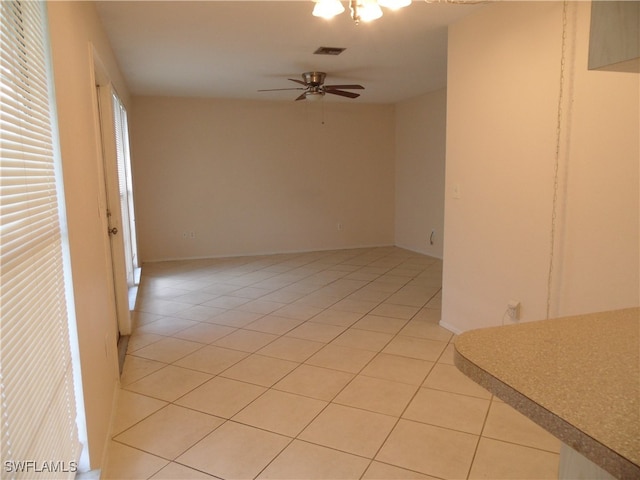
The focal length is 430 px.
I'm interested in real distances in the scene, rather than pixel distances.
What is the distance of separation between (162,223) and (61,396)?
525cm

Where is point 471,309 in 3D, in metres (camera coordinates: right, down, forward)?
(1.16, 0.53, 3.27)

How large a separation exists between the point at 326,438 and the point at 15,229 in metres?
1.66

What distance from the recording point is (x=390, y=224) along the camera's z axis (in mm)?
7625

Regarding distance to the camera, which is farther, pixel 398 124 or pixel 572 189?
pixel 398 124

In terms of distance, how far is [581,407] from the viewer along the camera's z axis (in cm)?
73

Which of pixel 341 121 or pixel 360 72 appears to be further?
pixel 341 121

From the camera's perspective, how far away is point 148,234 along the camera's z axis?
642 centimetres

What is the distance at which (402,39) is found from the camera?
3525 millimetres

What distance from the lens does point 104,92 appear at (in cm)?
305

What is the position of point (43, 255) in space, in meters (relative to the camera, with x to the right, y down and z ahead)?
(-0.86, 0.05, 1.33)

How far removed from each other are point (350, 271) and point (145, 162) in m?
3.38

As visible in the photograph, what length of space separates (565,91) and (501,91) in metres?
0.51

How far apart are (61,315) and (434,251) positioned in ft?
18.5

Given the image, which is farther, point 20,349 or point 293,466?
point 293,466

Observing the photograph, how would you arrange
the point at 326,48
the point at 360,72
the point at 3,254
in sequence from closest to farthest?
the point at 3,254 → the point at 326,48 → the point at 360,72

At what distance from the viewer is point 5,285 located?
1.03 meters

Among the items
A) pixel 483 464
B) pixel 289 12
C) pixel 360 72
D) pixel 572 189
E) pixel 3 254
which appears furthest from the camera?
pixel 360 72

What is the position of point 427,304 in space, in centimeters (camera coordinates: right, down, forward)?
(106, 64, 423)

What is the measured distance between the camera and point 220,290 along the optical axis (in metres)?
4.89

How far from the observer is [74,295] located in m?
1.61

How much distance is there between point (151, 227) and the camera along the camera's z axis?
640cm

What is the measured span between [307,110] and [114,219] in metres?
4.33
